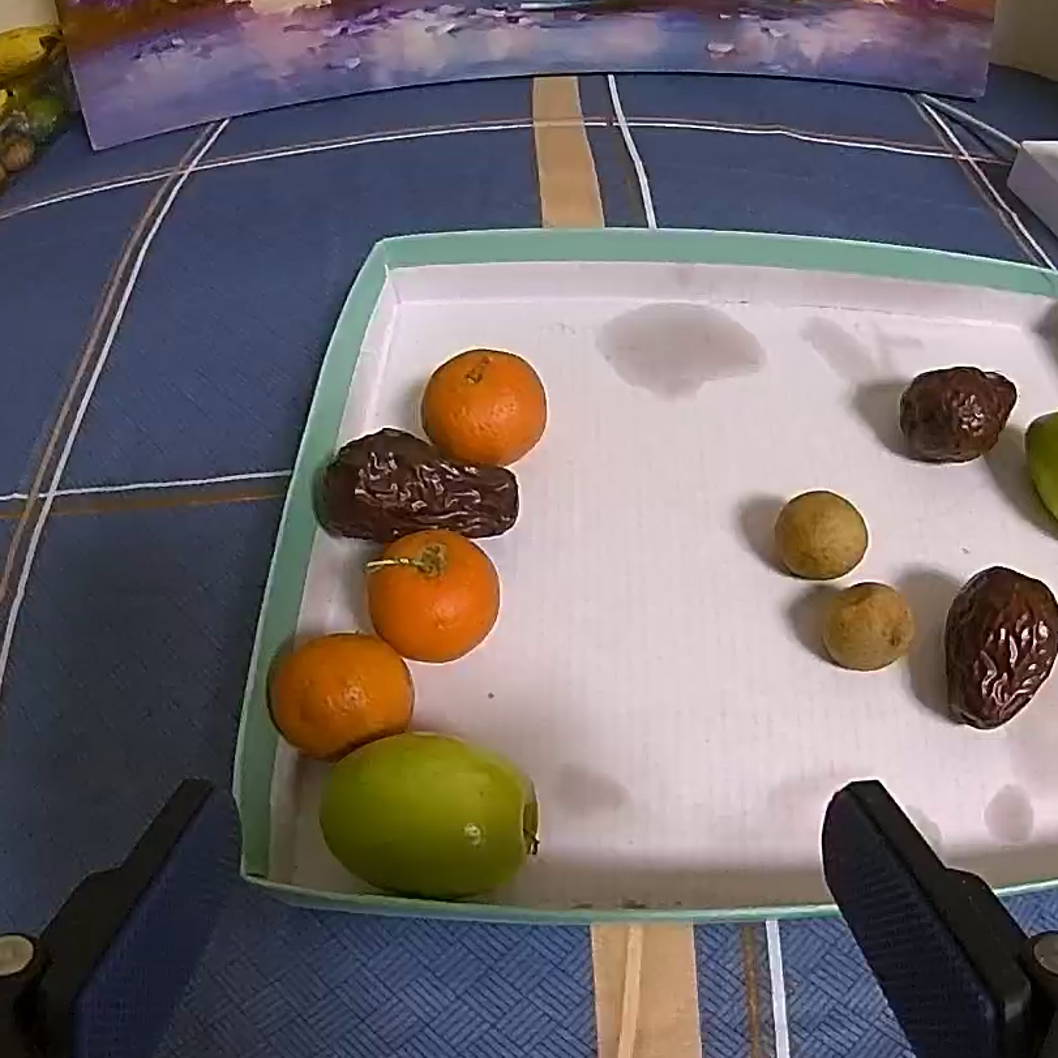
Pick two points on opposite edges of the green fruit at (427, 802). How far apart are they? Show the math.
Physical span ≈ 3.7 cm
Opposite edges: (427, 733), (427, 898)
Span in the image = 898 - 733 = 165 px
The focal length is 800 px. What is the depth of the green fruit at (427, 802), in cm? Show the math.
Distance from the camera = focal length * physical span / span in the image = 800 * 3.7 / 165 = 17.9 cm
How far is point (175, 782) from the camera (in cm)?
20.6
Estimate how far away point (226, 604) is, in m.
0.235
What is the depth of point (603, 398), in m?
0.266
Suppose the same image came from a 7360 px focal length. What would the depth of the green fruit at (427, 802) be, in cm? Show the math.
Distance from the camera = focal length * physical span / span in the image = 7360 * 3.7 / 165 = 165.0 cm
